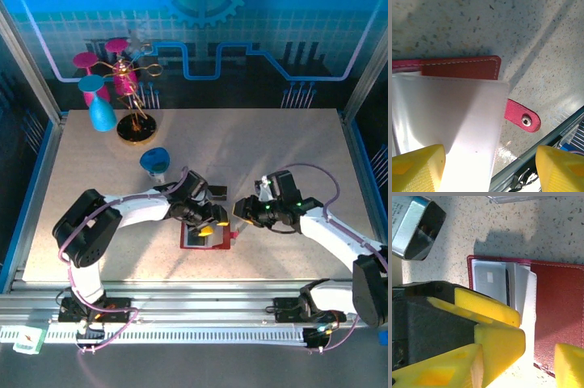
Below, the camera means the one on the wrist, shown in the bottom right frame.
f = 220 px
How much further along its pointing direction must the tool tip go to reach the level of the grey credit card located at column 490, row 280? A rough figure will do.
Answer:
~14 cm
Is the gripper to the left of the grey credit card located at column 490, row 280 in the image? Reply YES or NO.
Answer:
NO
